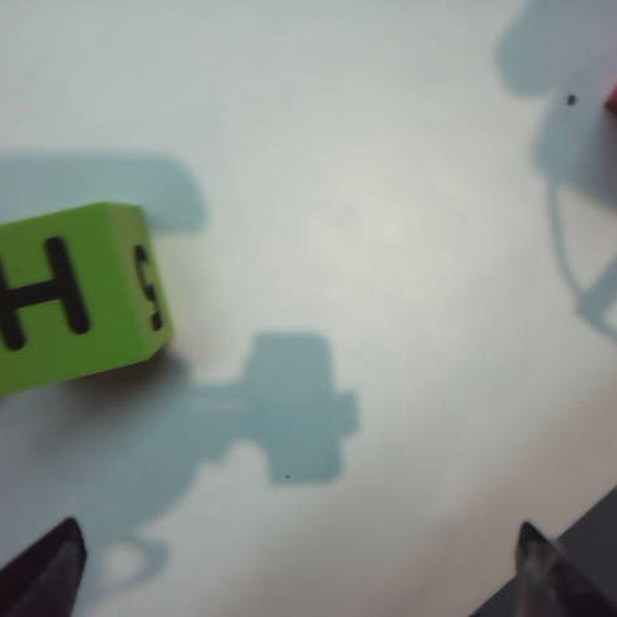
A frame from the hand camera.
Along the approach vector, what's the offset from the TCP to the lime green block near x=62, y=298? ~9.5 centimetres
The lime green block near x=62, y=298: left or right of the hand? left
